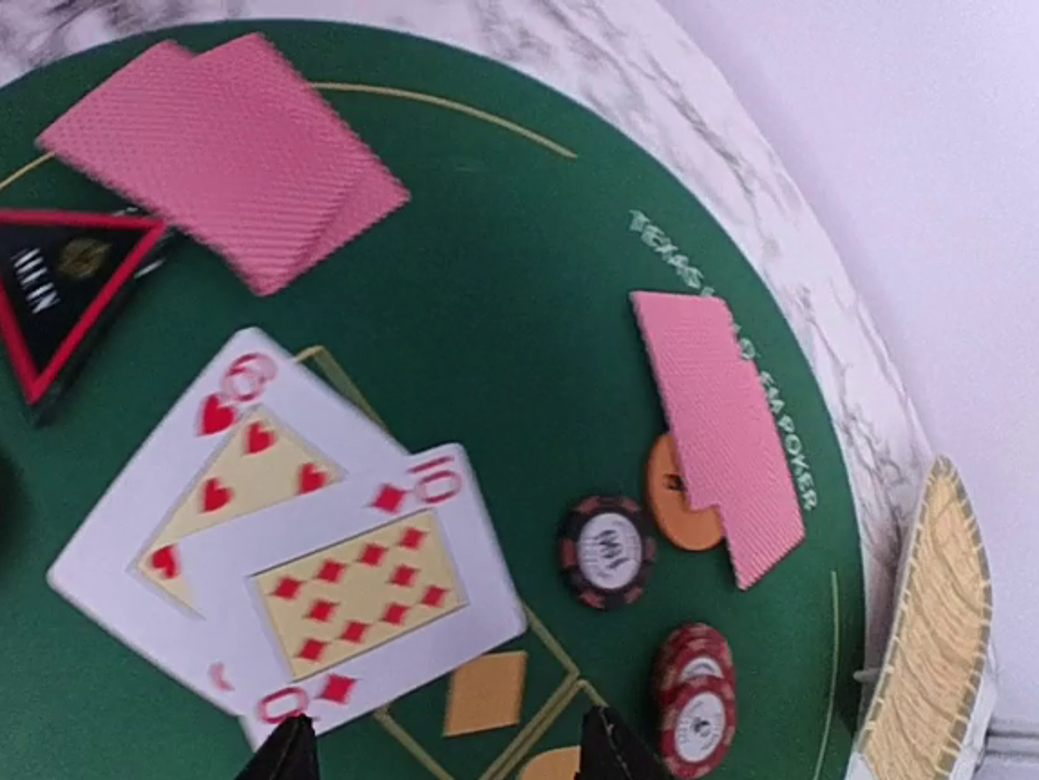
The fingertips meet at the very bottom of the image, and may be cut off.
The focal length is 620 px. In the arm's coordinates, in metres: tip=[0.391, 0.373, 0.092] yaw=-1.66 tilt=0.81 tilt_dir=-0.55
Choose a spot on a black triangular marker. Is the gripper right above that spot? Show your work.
Black triangular marker: at (55, 270)
Where the gripper would land: (332, 682)
Error right in the image ≈ -0.085 m
Error up in the image ≈ 0.103 m
Image right, in the arm's axes = (cos(yaw), sin(yaw)) = (cos(-1.66), sin(-1.66)) = (-0.089, -0.996)
Image up, in the arm's axes = (-sin(yaw), cos(yaw)) = (0.996, -0.089)
Move = error right * image right + error up * image up = -0.085 * (-0.089, -0.996) + 0.103 * (0.996, -0.089) = (0.110, 0.075) m
Target = tip + move = (0.391, 0.373) + (0.110, 0.075) = (0.501, 0.448) m
Length of the move = sqrt(0.110^2 + 0.075^2) = 0.133 m
Lined up (within 0.02 m)? 0.133 >= 0.02, so no
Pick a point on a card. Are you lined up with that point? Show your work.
Card: at (344, 596)
Where the gripper would land: (332, 682)
Error right in the image ≈ 0.003 m
Error up in the image ≈ 0.024 m
Image right, in the arm's axes = (cos(yaw), sin(yaw)) = (cos(-1.66), sin(-1.66)) = (-0.089, -0.996)
Image up, in the arm's axes = (-sin(yaw), cos(yaw)) = (0.996, -0.089)
Move = error right * image right + error up * image up = 0.003 * (-0.089, -0.996) + 0.024 * (0.996, -0.089) = (0.024, -0.005) m
Target = tip + move = (0.391, 0.373) + (0.024, -0.005) = (0.415, 0.368) m
Length of the move = sqrt(0.024^2 + (-0.005)^2) = 0.025 m
Lined up (within 0.02 m)? 0.025 >= 0.02, so no
